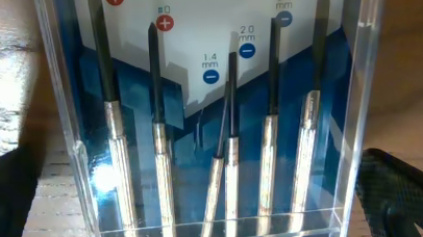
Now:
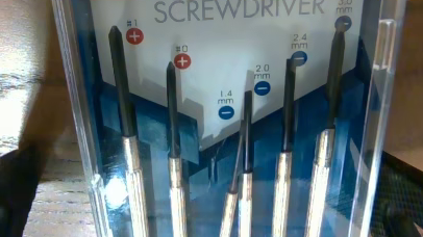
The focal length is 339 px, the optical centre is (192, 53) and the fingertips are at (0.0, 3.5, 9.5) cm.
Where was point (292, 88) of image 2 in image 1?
[277, 49]
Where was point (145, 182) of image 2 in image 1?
[129, 150]
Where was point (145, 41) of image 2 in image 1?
[125, 2]
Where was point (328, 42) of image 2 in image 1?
[313, 1]
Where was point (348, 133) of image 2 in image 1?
[334, 94]
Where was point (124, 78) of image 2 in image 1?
[104, 40]
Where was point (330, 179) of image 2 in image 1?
[316, 143]
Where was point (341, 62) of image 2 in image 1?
[326, 23]
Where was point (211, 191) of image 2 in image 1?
[197, 158]
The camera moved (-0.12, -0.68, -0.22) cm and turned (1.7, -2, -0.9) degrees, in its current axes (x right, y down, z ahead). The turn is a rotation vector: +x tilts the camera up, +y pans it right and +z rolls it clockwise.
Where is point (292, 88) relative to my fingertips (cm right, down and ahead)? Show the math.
Match in image 1: (277, 49)
Lens distortion: small
Corrected for the turn = (277, 49) rotated by (-1.7, 2, 0.9) degrees = (290, 61)
Shift in y = 61 - 88 = -27 px
Pixels from centre = 61 - 53 = 8 px
Depth = (focal length · move down - pixels from centre · move ahead) / shift = (339 · (-0.68) - 8 · (-0.22)) / (-27) = (-230.52 - (-1.76)) / (-27) = -228.76 / (-27) = 8.5 cm
Right of the camera = (x - centre x) · depth / focal length = (292 - 192) · 8.5 / 339 = 2.5 cm
Down from the camera = (y - centre y) · depth / focal length = (88 - 53) · 8.5 / 339 = 0.9 cm
From the fingertips = (right, down, depth) - fingertips = (2.5, 0.9, 8.5) - (0.0, 3.5, 9.5) = (2.5, -2.6, -1.0) cm
Between the fingers? no
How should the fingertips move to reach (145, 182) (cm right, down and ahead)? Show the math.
Match in image 1: (129, 150)
Lens distortion: small
Corrected for the turn = (129, 150) rotated by (-1.7, 2, 0.9) degrees = (139, 159)
Shift in y = 159 - 182 = -23 px
Pixels from centre = 159 - 53 = 106 px
Depth = (focal length · move down - pixels from centre · move ahead) / shift = (339 · (-0.68) - 106 · (-0.22)) / (-23) = (-230.52 - (-23.32)) / (-23) = -207.2 / (-23) = 9.0 cm
Right of the camera = (x - centre x) · depth / focal length = (145 - 192) · 9.0 / 339 = -1.2 cm
Down from the camera = (y - centre y) · depth / focal length = (182 - 53) · 9.0 / 339 = 3.4 cm
From the fingertips = (right, down, depth) - fingertips = (-1.2, 3.4, 9.0) - (0.0, 3.5, 9.5) = (-1.2, -0.1, -0.5) cm
Between the fingers? yes
